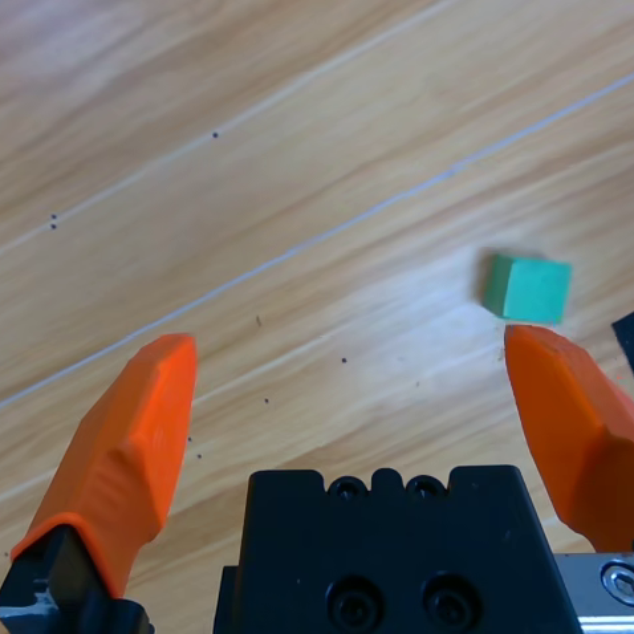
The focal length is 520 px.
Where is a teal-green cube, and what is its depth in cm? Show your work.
Position in the image: (527, 289)
Edges: (487, 284), (566, 294)
Span in the image = √((566 - 487)² + (294 - 284)²) = 80 px
Actual span ≈ 5.2 cm
Distance from the camera = focal length · actual span / span in the image = 520 · 5.2 / 80 = 33.8 cm
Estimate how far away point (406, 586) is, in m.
0.063
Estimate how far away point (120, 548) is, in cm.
9.0
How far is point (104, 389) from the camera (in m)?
0.404
